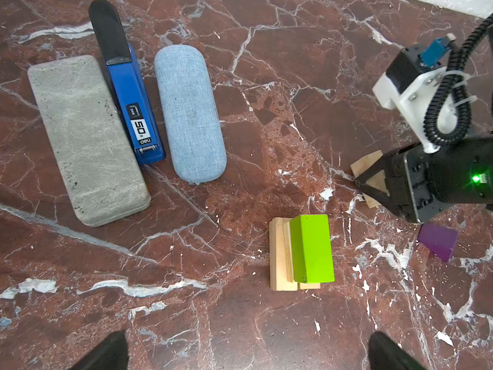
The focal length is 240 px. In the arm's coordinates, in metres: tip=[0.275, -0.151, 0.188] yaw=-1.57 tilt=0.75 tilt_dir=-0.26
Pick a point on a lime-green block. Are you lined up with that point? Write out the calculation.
Lime-green block: at (309, 227)
Spot straight below the gripper: (208, 302)
Offset right in the image ~ 0.087 m
Offset up in the image ~ 0.068 m
Image right, in the arm's axes = (cos(yaw), sin(yaw)) = (cos(-1.57), sin(-1.57)) = (0.001, -1.000)
Image up, in the arm's axes = (-sin(yaw), cos(yaw)) = (1.000, 0.001)
Move = offset right * image right + offset up * image up = 0.087 * (0.001, -1.000) + 0.068 * (1.000, 0.001) = (0.068, -0.087) m
Goal = tip + move = (0.275, -0.151) + (0.068, -0.087) = (0.343, -0.238) m
Distance to move = sqrt(0.068**2 + (-0.087)**2) = 0.110 m
Lined up (within 0.02 m)? 0.110 >= 0.02, so no
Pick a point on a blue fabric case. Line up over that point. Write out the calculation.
Blue fabric case: at (186, 96)
Spot straight below the gripper: (208, 302)
Offset right in the image ~ -0.036 m
Offset up in the image ~ 0.207 m
Image right, in the arm's axes = (cos(yaw), sin(yaw)) = (cos(-1.57), sin(-1.57)) = (0.001, -1.000)
Image up, in the arm's axes = (-sin(yaw), cos(yaw)) = (1.000, 0.001)
Move = offset right * image right + offset up * image up = -0.036 * (0.001, -1.000) + 0.207 * (1.000, 0.001) = (0.207, 0.036) m
Goal = tip + move = (0.275, -0.151) + (0.207, 0.036) = (0.482, -0.115) m
Distance to move = sqrt(0.207**2 + 0.036**2) = 0.210 m
Lined up already (within 0.02 m)? 0.210 >= 0.02, so no
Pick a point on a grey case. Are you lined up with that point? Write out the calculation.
Grey case: at (101, 175)
Spot straight below the gripper: (208, 302)
Offset right in the image ~ -0.110 m
Offset up in the image ~ 0.115 m
Image right, in the arm's axes = (cos(yaw), sin(yaw)) = (cos(-1.57), sin(-1.57)) = (0.001, -1.000)
Image up, in the arm's axes = (-sin(yaw), cos(yaw)) = (1.000, 0.001)
Move = offset right * image right + offset up * image up = -0.110 * (0.001, -1.000) + 0.115 * (1.000, 0.001) = (0.115, 0.110) m
Goal = tip + move = (0.275, -0.151) + (0.115, 0.110) = (0.390, -0.041) m
Distance to move = sqrt(0.115**2 + 0.110**2) = 0.159 m
Lined up (within 0.02 m)? 0.159 >= 0.02, so no
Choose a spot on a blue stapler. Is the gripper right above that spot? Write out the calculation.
Blue stapler: at (125, 83)
Spot straight below the gripper: (208, 302)
Offset right in the image ~ -0.097 m
Offset up in the image ~ 0.205 m
Image right, in the arm's axes = (cos(yaw), sin(yaw)) = (cos(-1.57), sin(-1.57)) = (0.001, -1.000)
Image up, in the arm's axes = (-sin(yaw), cos(yaw)) = (1.000, 0.001)
Move = offset right * image right + offset up * image up = -0.097 * (0.001, -1.000) + 0.205 * (1.000, 0.001) = (0.205, 0.097) m
Goal = tip + move = (0.275, -0.151) + (0.205, 0.097) = (0.480, -0.054) m
Distance to move = sqrt(0.205**2 + 0.097**2) = 0.227 m
Lined up (within 0.02 m)? 0.227 >= 0.02, so no
